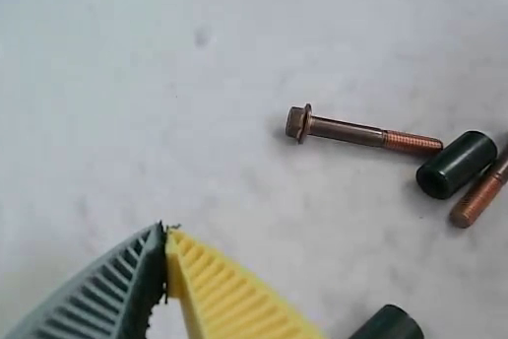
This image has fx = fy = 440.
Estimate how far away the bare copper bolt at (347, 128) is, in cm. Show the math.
Actual span ≈ 7.2 cm
Opposite edges: (287, 121), (438, 139)
Span in the image = √((438 - 287)² + (139 - 121)²) = 152 px
Depth = focal length × actual span / span in the image = 440 × 7.2 / 152 = 20.8 cm
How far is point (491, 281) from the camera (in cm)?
17.8
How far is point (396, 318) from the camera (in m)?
0.165
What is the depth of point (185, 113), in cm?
23.5
